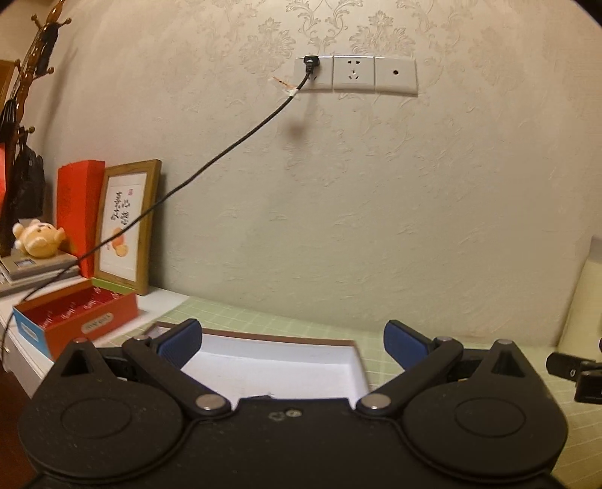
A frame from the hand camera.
The z-distance from the camera to point (113, 67) is 70.4cm.
In this photo, of point (94, 273) and point (241, 211), the one closer to the camera is point (241, 211).
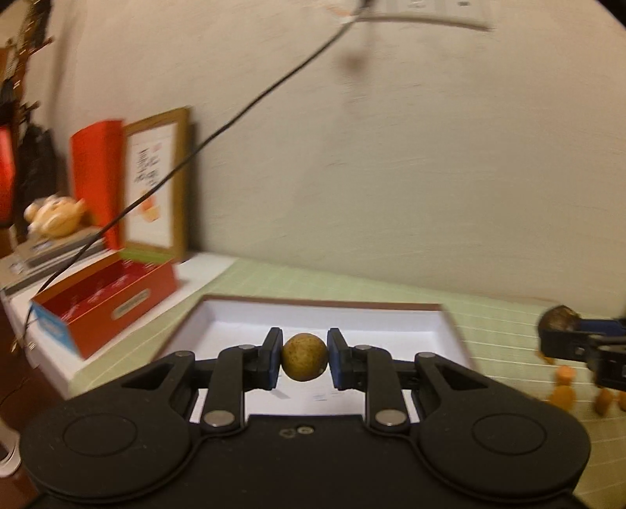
The z-distance from the camera to point (498, 179) is 40.9cm.
In this photo, of point (334, 306) and point (237, 403), the one closer to the camera is point (237, 403).
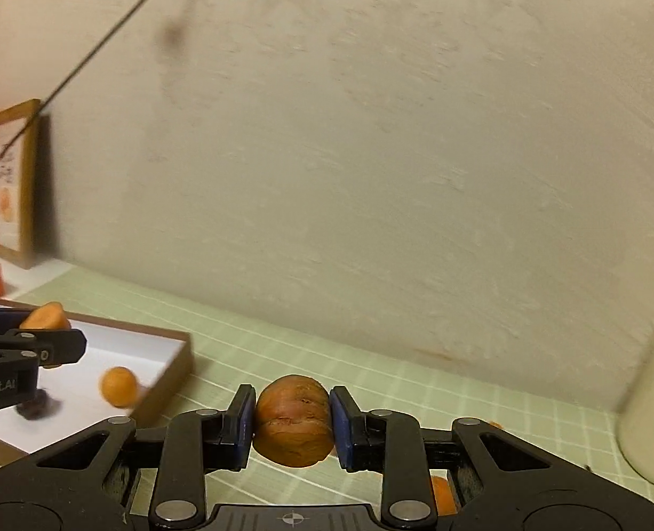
The z-distance from the camera to point (39, 401) is 32.3cm.
In this photo, of point (390, 346) and point (583, 169), the one closer to the camera is point (583, 169).
